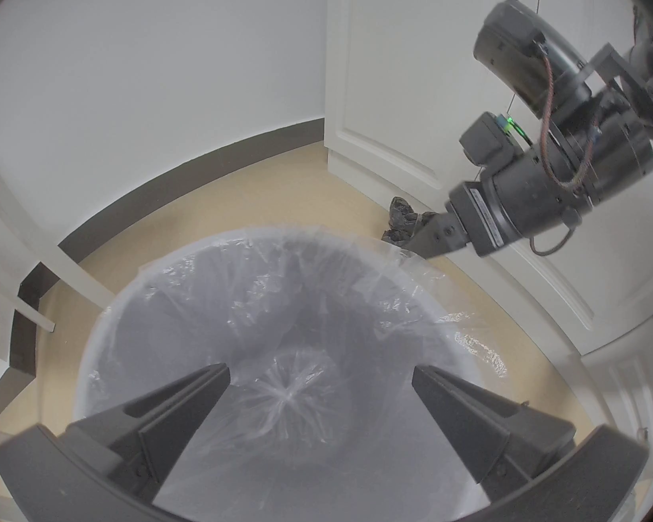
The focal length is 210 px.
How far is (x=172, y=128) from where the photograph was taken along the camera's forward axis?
0.41m

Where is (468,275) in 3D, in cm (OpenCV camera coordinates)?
(31.6, 3.0, 40.5)

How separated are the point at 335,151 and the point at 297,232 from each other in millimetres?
506

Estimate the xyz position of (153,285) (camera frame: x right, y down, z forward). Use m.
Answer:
(-0.119, 0.016, 0.114)

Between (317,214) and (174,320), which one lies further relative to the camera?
(317,214)

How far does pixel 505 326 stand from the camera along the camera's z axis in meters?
0.34

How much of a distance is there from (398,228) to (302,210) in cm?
28.5

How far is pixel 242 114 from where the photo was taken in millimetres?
513

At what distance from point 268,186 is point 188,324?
0.51 metres

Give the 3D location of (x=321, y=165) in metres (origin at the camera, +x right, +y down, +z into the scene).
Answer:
(-0.014, -0.315, 0.646)

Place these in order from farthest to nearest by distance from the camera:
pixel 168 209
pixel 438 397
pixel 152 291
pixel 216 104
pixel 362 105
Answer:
1. pixel 168 209
2. pixel 216 104
3. pixel 362 105
4. pixel 152 291
5. pixel 438 397

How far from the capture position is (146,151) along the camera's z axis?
39.2 cm

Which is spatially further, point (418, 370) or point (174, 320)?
point (174, 320)

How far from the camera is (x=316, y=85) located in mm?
584

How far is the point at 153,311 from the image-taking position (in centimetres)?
11.6

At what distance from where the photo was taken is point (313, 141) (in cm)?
74.6

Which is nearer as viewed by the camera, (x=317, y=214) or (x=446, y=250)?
(x=446, y=250)

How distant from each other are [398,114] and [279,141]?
1.519 feet

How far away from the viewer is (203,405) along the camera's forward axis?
2.56 inches

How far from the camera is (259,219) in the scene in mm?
484

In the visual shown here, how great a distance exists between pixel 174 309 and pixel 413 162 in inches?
17.40

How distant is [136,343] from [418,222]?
32.4cm

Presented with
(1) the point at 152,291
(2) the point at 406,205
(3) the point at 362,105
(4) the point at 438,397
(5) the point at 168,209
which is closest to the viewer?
(4) the point at 438,397
